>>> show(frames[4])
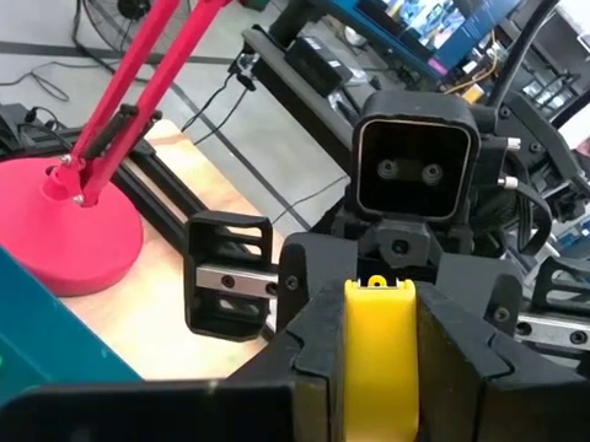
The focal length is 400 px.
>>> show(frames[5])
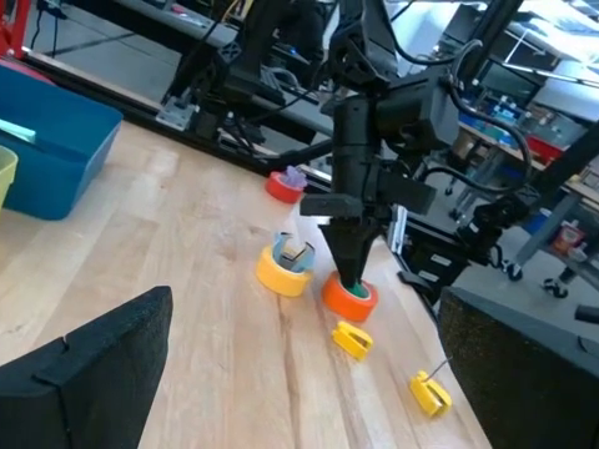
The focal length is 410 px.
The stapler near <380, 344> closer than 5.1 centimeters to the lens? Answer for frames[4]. no
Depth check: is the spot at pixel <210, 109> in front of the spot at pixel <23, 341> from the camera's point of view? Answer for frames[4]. no
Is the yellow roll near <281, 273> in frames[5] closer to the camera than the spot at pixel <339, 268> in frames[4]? no
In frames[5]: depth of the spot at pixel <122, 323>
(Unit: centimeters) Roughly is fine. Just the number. 8
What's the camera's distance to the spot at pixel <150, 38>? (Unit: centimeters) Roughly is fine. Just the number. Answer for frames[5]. 94
